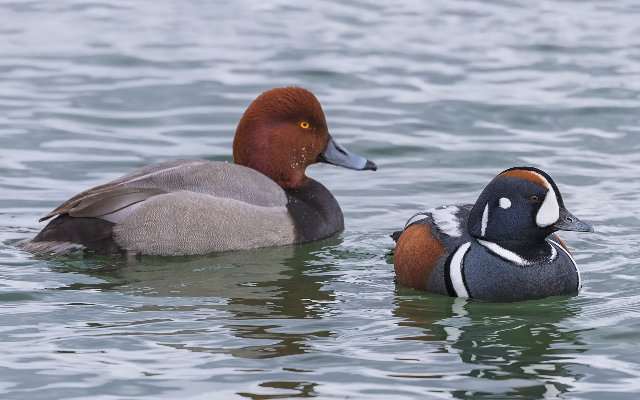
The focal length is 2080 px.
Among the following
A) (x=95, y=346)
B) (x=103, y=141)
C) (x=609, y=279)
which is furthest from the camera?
(x=103, y=141)

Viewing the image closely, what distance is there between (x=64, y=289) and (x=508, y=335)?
3.35 meters

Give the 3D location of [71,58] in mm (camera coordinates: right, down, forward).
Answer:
(-3542, -2012, 29622)

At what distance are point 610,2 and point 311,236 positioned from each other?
19.9 meters

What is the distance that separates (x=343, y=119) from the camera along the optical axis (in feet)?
83.5

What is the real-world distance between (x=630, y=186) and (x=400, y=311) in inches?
284

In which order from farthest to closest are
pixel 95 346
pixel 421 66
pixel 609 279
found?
pixel 421 66 → pixel 609 279 → pixel 95 346

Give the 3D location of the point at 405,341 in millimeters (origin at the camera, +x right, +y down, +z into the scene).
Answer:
(513, 843, 12433)

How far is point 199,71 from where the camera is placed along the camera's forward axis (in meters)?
28.7

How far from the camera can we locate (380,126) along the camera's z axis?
24951mm

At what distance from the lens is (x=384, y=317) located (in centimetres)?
1343

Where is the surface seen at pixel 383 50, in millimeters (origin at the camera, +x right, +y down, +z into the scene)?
(939, -2217, 30905)

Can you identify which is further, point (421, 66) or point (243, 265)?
point (421, 66)

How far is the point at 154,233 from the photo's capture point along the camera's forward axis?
53.1 ft

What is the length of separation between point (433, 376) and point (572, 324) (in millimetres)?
2112

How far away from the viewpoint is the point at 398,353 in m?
12.0

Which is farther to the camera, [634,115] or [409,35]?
[409,35]

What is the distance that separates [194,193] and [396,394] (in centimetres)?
606

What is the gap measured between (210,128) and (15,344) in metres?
12.6

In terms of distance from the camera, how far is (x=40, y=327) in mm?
12784

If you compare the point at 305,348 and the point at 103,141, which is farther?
the point at 103,141

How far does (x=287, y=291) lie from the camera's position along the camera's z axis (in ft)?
48.9

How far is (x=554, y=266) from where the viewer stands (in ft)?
46.0
